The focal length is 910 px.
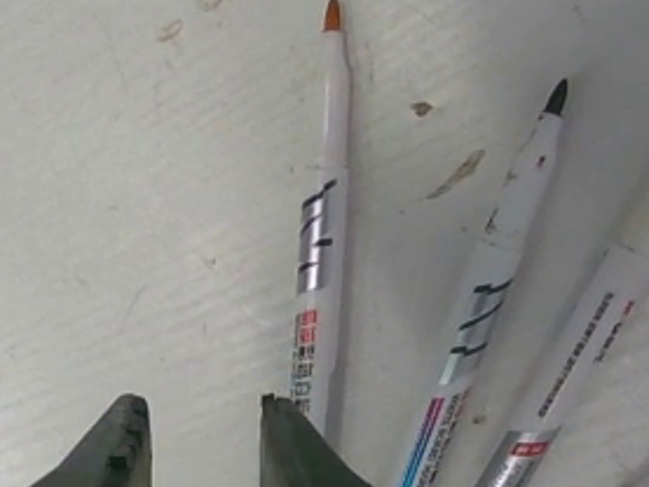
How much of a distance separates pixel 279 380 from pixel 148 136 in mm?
67

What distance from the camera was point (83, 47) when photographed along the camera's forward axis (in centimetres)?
21.7

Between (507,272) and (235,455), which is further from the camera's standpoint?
(235,455)

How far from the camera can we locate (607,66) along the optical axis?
197mm

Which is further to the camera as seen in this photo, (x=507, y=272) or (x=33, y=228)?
(x=33, y=228)

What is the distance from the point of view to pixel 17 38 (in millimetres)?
219

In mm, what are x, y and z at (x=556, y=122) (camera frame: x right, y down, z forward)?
(47, -24, 196)

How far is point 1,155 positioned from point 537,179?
0.424 ft

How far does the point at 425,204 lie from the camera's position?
209 millimetres

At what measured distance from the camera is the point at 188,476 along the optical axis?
23.2 centimetres

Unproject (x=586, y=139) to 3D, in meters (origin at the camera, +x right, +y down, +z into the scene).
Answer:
(0.054, -0.021, 0.200)

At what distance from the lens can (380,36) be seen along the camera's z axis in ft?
0.670

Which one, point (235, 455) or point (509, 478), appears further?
point (235, 455)

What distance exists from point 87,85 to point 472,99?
0.090m

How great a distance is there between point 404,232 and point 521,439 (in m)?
0.053

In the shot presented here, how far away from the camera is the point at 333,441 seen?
0.731 feet

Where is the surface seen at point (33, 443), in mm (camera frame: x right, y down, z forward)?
(-79, 55, 239)

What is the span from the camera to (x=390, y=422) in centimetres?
21.9

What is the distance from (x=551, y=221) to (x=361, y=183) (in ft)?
0.137

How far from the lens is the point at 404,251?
0.695ft
